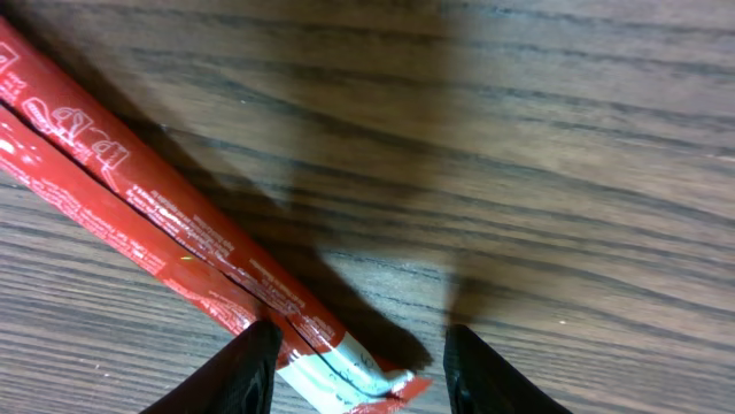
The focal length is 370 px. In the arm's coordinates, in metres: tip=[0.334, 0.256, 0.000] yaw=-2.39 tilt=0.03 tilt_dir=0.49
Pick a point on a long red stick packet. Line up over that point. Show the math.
Long red stick packet: at (144, 211)
Spot straight below the gripper: (364, 329)
Error right in the picture ~ -0.049 m
Error up in the picture ~ 0.035 m
Picture right, in the arm's axes = (cos(yaw), sin(yaw)) = (cos(-2.39), sin(-2.39)) = (-0.731, -0.683)
Picture up, in the arm's axes = (-sin(yaw), cos(yaw)) = (0.683, -0.731)
Move = error right * picture right + error up * picture up = -0.049 * (-0.731, -0.683) + 0.035 * (0.683, -0.731) = (0.060, 0.008) m
Goal = tip + move = (0.334, 0.256) + (0.060, 0.008) = (0.394, 0.264) m
Distance to move = sqrt(0.060**2 + 0.008**2) = 0.061 m
Lined up before the move (within 0.02 m)? 0.061 >= 0.02, so no
